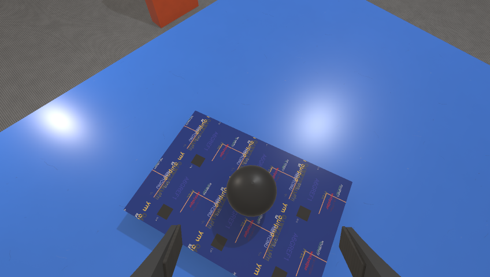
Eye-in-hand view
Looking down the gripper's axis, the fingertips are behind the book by 10.5 centimeters.
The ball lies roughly 9.5 centimeters from the fingertips.
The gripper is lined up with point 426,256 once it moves 20.8 centimeters to the right and 12.2 centimeters down.
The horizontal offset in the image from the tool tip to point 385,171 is 18.5 centimeters to the right.
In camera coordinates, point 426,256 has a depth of 30.6 centimeters.
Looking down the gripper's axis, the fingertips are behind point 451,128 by 24.2 centimeters.
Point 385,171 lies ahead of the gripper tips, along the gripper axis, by 18.9 centimeters.
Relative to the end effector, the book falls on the left.
